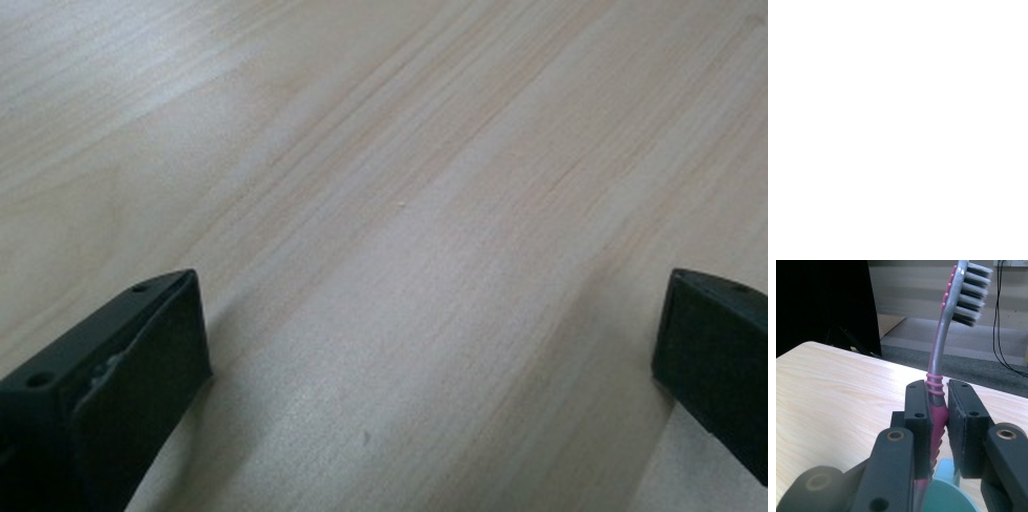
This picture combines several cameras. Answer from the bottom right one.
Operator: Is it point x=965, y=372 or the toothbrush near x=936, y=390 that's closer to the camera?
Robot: The toothbrush near x=936, y=390 is closer to the camera.
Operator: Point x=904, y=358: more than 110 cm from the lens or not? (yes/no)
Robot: Yes
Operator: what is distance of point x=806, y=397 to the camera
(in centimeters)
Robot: It's 44.5 cm away.
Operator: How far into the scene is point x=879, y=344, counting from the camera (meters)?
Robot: I'd estimate 1.516 m.
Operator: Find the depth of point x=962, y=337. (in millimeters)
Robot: Close to 1725 mm.
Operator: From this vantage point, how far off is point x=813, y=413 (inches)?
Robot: Depth: 15.9 in.
